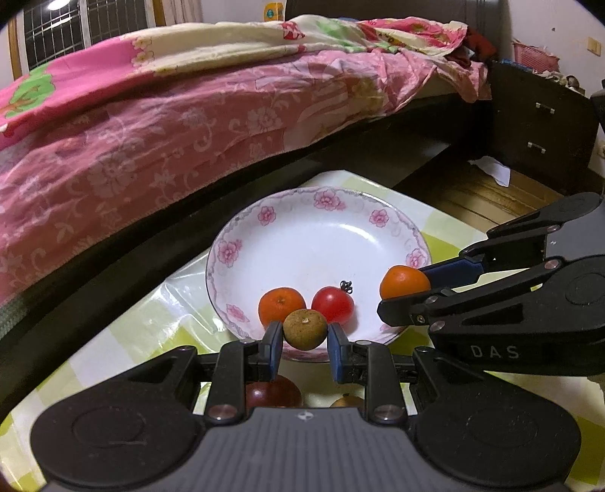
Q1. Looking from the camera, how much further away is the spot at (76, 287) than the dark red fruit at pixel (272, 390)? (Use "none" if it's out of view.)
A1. 0.035m

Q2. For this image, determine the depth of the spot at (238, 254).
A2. 0.248m

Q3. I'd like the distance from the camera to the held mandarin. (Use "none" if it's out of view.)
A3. 0.160m

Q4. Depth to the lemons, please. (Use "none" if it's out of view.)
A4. none

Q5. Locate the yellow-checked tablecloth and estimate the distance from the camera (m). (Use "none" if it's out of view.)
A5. (125, 333), 0.204m

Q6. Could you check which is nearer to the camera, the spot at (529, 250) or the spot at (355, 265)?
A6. the spot at (529, 250)

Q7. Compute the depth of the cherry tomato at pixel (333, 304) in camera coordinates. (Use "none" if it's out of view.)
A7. 0.190m

